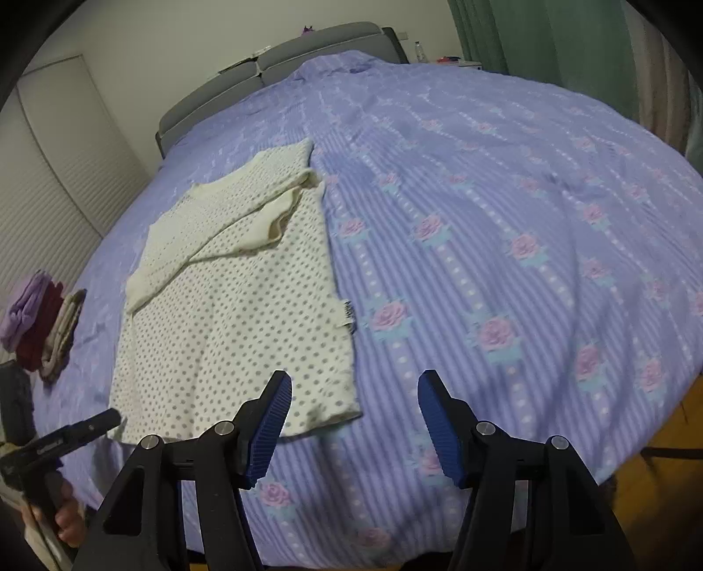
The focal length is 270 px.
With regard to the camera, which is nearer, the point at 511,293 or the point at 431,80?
the point at 511,293

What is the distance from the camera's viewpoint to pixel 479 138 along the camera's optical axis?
226 mm

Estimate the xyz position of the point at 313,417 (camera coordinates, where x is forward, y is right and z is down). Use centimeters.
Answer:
(13.3, -2.2, 6.1)

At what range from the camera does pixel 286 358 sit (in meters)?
0.16

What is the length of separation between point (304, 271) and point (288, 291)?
1.8 centimetres

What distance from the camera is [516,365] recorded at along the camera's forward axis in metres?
0.12

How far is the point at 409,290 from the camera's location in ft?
0.52

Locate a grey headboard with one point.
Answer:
[281,66]

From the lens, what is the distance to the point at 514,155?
0.19m

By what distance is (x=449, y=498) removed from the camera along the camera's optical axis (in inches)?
4.01

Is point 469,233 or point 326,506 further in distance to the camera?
point 469,233

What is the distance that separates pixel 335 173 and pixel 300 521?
0.30 meters

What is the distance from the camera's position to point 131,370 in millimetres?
198

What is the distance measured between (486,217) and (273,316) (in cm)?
16.3

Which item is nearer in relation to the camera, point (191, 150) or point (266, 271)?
point (266, 271)

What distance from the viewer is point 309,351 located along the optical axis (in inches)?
6.16

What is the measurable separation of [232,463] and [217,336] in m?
0.14

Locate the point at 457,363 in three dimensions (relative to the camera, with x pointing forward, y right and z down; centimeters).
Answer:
(12.8, 5.2, 3.1)
